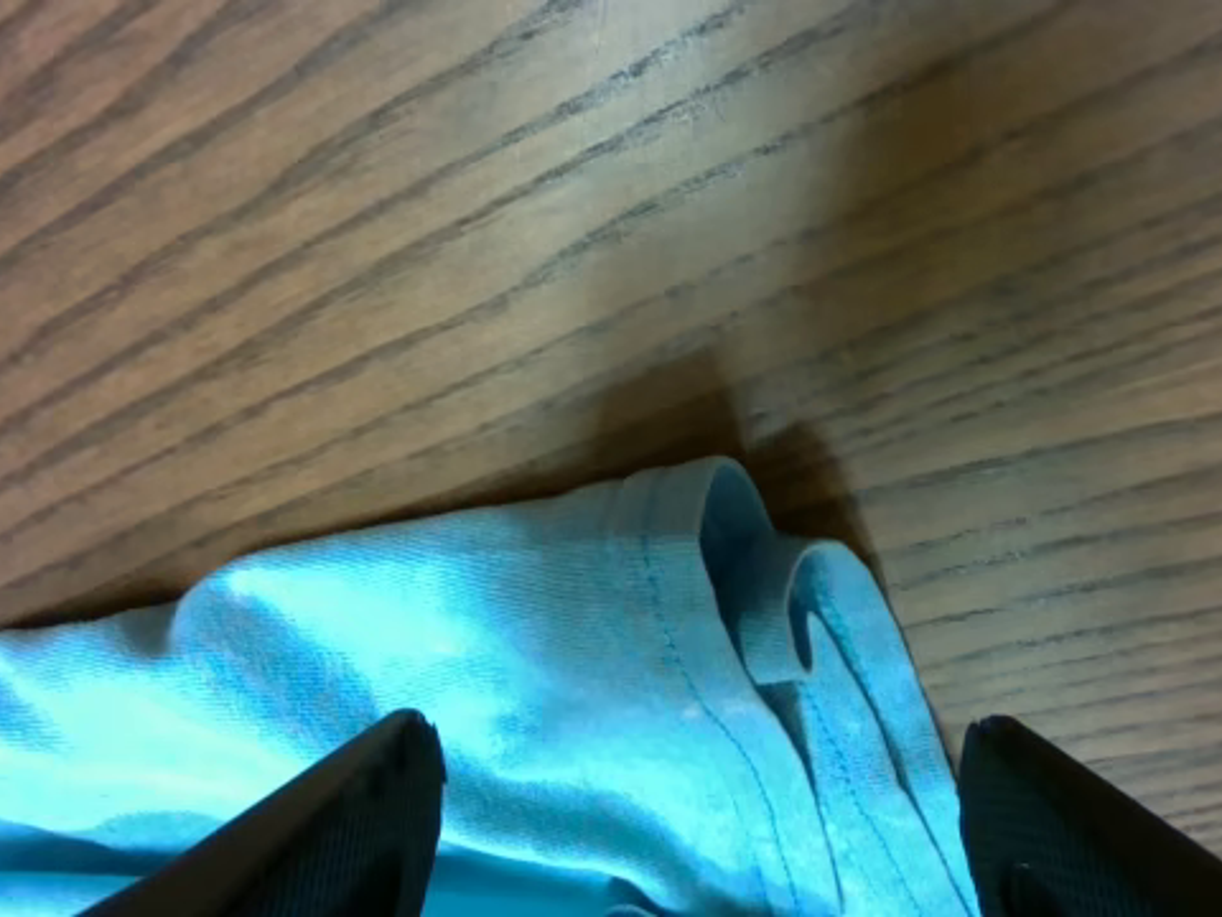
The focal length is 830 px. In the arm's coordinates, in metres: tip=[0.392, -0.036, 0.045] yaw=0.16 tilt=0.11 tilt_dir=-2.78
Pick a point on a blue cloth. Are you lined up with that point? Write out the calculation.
Blue cloth: pixel (645, 658)
Where the gripper would land: (716, 620)
Offset right in the image ≈ -0.011 m
Offset up in the image ≈ -0.009 m
Image right, in the arm's axes = (cos(yaw), sin(yaw)) = (cos(0.16), sin(0.16)) = (0.987, 0.159)
Image up, in the arm's axes = (-sin(yaw), cos(yaw)) = (-0.159, 0.987)
Move = offset right × image right + offset up × image up = -0.011 × (0.987, 0.159) + (-0.009) × (-0.159, 0.987) = (-0.009, -0.011) m
Target = tip + move = (0.392, -0.036) + (-0.009, -0.011) = (0.383, -0.047) m
Distance to move = √((-0.009)² + (-0.011)²) = 0.014 m
Lined up (within 0.02 m)? 0.014 < 0.02, so yes
